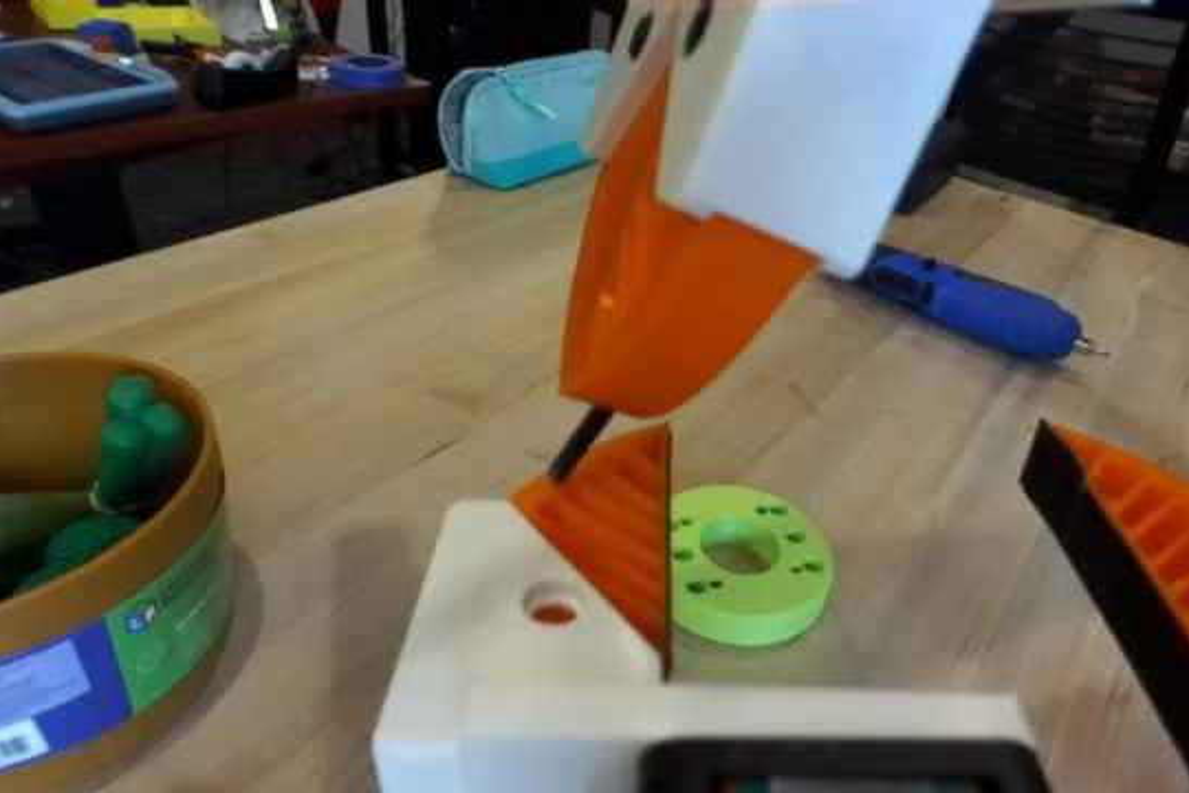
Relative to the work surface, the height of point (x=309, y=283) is 0.0cm.
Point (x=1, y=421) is 7.2cm above the work surface.
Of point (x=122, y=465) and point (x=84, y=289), point (x=84, y=289) is lower.
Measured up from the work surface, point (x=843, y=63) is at 26.3cm.
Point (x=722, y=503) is 1.9cm above the work surface.
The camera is 28.5cm above the work surface.
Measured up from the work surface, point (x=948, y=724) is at 20.5cm.
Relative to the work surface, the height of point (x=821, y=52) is 26.4cm.
